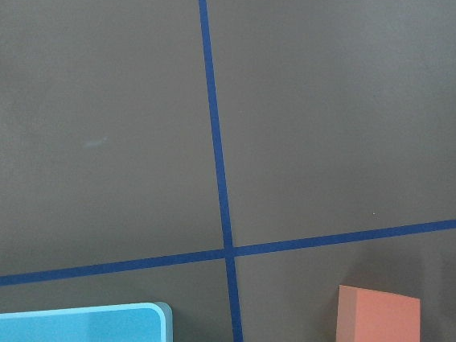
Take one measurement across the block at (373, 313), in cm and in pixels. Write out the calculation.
Actual span ≈ 7.9 cm
Opposite edges: (338, 313), (420, 313)
Span in the image = 420 - 338 = 82 px
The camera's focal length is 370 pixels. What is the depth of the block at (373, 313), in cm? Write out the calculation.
Depth = focal length × actual span / span in the image = 370 × 7.9 / 82 = 35.6 cm
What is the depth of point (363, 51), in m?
0.485
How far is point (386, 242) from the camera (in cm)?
42.1
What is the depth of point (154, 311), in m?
0.381
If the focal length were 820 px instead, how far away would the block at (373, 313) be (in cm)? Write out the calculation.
Depth = focal length × actual span / span in the image = 820 × 7.9 / 82 = 79.0 cm
